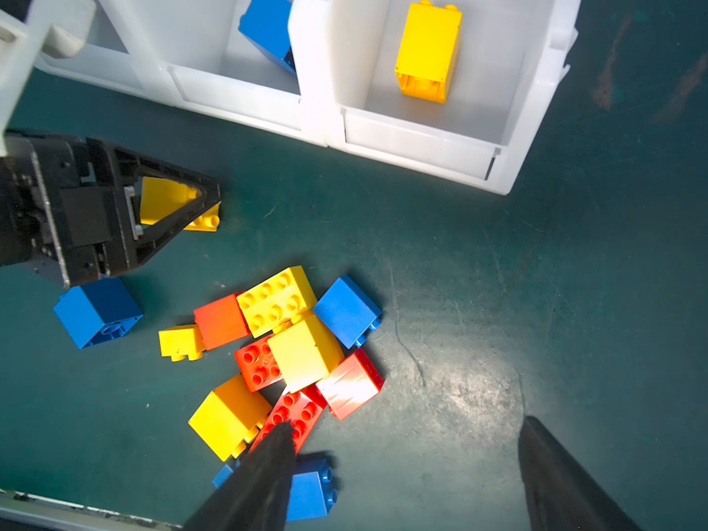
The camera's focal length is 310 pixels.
1. Find the distance between the square yellow brick at (227,420) and the camera.
[A] 11 centimetres
[B] 5 centimetres
[C] 3 centimetres
[D] 23 centimetres
[D] 23 centimetres
2. Determine the axial distance between the fingertips and the blue lego at (97,309).
[A] 7 centimetres
[B] 14 centimetres
[B] 14 centimetres
3. how far sideways is the square yellow brick at (227,420) from the tool tip
[A] 12 centimetres to the left
[B] 12 centimetres to the right
[A] 12 centimetres to the left
4. The blue lego at (97,309), left or right of the fingertips, and how much?
[A] 23 centimetres to the right
[B] 23 centimetres to the left
[B] 23 centimetres to the left
